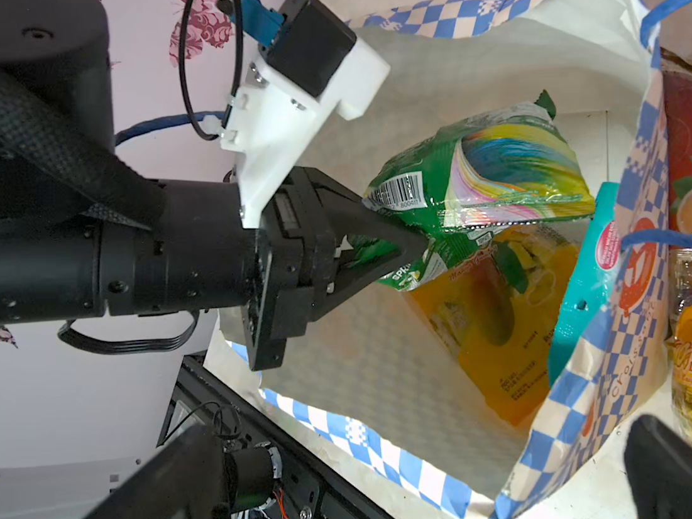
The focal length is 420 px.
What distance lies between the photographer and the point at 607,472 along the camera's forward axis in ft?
1.063

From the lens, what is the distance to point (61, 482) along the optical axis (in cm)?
41.5

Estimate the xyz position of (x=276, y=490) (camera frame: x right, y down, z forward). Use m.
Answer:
(-0.076, 0.255, 0.575)

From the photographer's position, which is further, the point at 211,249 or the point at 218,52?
the point at 218,52

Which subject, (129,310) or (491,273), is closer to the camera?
(129,310)

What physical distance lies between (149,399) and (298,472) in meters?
0.385

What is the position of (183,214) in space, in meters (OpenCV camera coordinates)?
(-0.066, -0.020, 0.193)

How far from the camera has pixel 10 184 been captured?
0.471 ft

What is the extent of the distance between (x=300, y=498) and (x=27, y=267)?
45.8 cm

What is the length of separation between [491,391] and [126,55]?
2.287 ft

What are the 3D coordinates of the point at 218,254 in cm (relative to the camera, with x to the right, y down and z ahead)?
(-5.3, -0.4, 19.7)

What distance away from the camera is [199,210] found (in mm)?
196

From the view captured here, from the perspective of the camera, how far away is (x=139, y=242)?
186mm

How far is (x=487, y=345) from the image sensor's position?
34.8 centimetres

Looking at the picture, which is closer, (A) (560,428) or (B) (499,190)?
(A) (560,428)

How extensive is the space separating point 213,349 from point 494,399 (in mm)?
560

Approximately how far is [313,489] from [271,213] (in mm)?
432

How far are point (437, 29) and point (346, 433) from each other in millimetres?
205

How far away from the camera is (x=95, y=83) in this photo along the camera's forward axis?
13.8cm

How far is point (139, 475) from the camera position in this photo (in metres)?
0.090

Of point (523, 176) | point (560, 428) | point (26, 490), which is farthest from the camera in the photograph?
point (26, 490)

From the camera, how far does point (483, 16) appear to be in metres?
0.196

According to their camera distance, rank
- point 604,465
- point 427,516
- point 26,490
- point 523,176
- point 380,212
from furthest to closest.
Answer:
1. point 427,516
2. point 26,490
3. point 604,465
4. point 380,212
5. point 523,176
